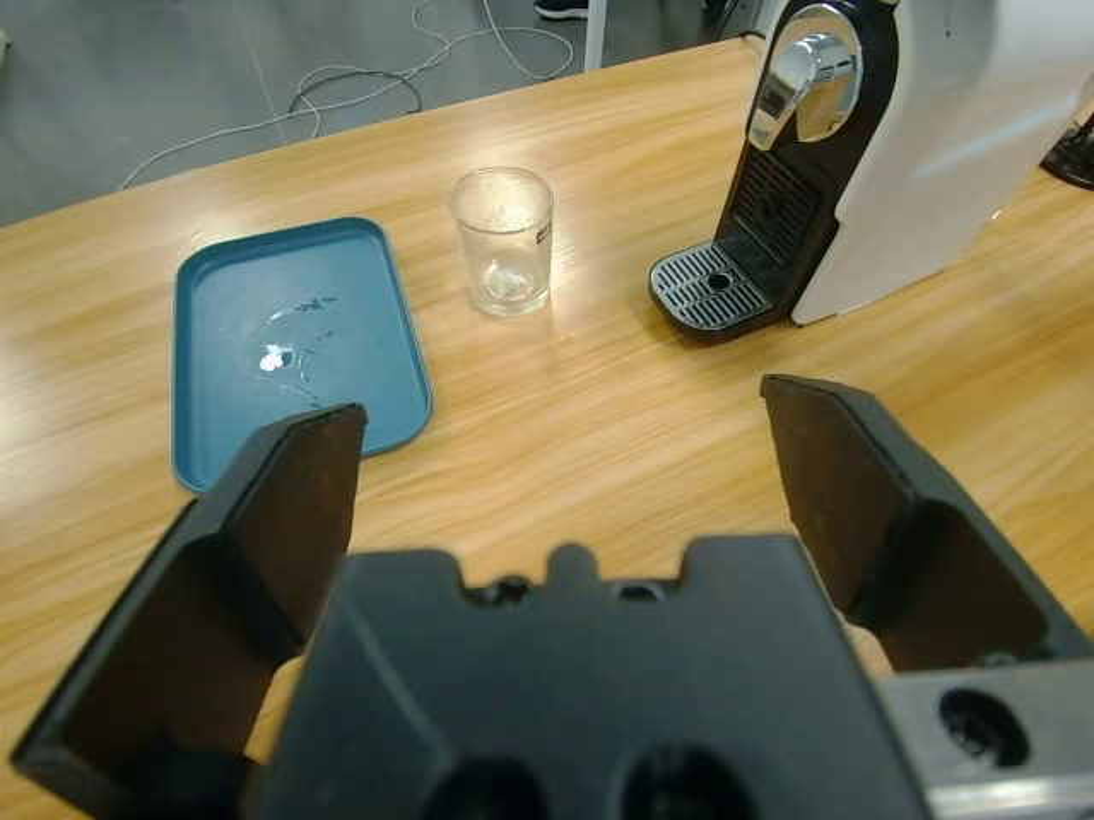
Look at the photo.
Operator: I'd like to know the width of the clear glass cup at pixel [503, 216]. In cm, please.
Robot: 6.4
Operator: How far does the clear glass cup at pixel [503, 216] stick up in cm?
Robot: 8.0
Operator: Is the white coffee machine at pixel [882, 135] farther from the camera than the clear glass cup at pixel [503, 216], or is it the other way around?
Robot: clear glass cup
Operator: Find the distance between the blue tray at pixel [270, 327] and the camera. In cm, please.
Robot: 39.8
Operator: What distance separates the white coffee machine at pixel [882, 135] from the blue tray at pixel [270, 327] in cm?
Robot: 42.4
